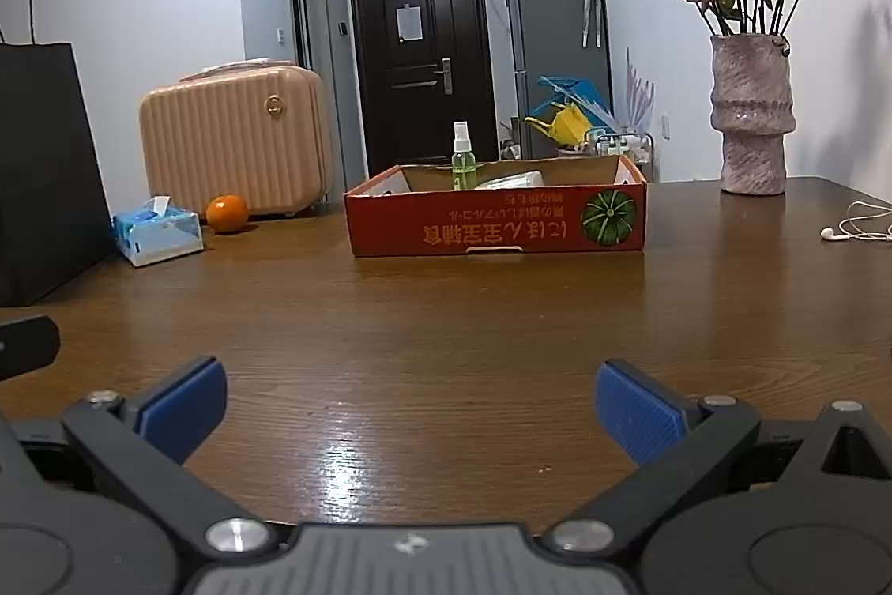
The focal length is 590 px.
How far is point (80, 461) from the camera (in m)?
0.079
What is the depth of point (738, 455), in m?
0.079
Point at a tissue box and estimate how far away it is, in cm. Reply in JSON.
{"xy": [150, 238], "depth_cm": 72.2}
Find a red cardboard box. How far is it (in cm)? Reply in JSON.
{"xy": [589, 205], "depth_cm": 59.1}
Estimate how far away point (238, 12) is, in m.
2.998
